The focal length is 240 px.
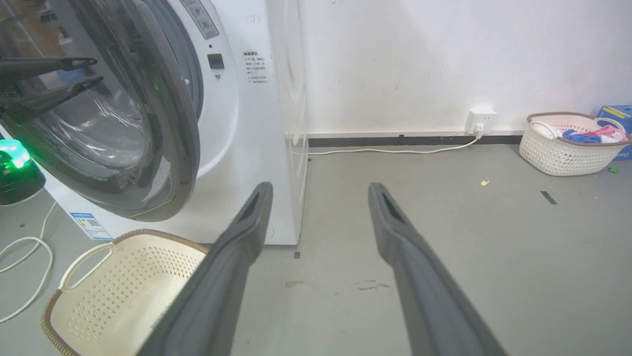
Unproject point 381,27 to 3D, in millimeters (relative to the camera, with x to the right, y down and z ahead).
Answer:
(227, -501, 802)

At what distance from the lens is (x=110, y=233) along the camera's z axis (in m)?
0.658

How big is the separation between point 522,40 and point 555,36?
0.382ft

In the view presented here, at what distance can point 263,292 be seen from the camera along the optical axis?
583 mm

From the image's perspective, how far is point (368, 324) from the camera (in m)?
0.516

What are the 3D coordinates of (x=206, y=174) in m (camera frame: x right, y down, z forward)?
(-0.228, -0.004, 0.507)

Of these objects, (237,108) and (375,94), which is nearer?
(237,108)

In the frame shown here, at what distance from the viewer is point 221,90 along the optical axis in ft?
1.357

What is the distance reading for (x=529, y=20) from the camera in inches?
30.04

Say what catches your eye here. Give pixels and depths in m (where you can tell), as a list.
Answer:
- socket [481,118]: 0.951 m
- grey floor [444,247]: 0.655 m
- white machine [237,124]: 0.433 m
- cream perforated basket [123,291]: 0.546 m
- white cable [395,150]
- grey rubber ring [193,74]

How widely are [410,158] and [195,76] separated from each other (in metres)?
0.841

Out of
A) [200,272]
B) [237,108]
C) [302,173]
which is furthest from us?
[302,173]

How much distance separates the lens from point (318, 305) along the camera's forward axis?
1.814 ft

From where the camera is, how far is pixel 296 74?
0.609 m

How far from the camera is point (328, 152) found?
1.058 m

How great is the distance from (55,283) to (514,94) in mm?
1630

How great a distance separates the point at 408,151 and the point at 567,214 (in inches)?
21.68

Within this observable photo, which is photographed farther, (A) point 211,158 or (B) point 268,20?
(A) point 211,158
